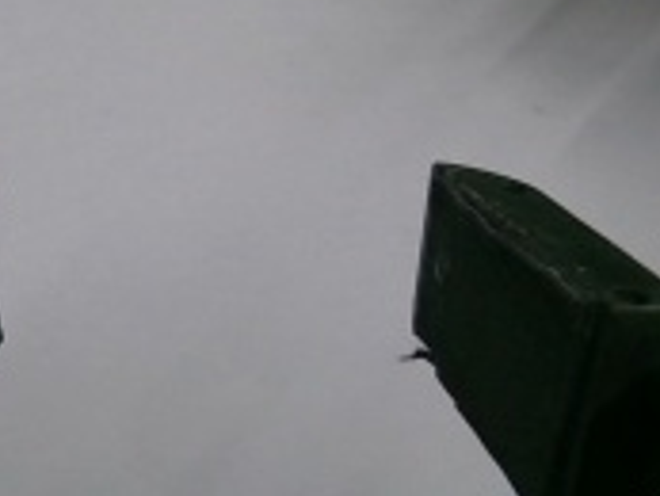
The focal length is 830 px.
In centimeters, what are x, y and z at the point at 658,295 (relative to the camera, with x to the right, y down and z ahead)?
(2.9, 0.4, 8.4)

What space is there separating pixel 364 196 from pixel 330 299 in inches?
1.65

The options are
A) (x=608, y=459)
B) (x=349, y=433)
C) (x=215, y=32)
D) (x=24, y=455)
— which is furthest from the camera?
(x=215, y=32)

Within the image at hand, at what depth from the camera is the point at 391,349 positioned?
0.231 metres

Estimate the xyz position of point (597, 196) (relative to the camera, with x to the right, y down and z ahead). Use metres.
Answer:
(0.083, -0.017, 0.289)

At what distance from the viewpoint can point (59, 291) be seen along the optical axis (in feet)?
0.698

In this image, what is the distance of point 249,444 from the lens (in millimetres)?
203

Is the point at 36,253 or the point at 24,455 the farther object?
the point at 36,253

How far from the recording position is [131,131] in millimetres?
253

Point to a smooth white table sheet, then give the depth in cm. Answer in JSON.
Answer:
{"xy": [112, 1], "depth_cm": 28.8}

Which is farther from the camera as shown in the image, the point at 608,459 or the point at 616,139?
the point at 616,139

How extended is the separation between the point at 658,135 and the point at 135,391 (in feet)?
0.688

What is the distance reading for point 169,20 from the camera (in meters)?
0.289

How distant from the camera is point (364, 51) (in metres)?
0.305

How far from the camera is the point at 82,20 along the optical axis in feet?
0.911

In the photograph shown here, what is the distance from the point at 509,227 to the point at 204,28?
221 millimetres

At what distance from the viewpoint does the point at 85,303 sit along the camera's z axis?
0.213 metres

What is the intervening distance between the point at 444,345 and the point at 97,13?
0.222 metres
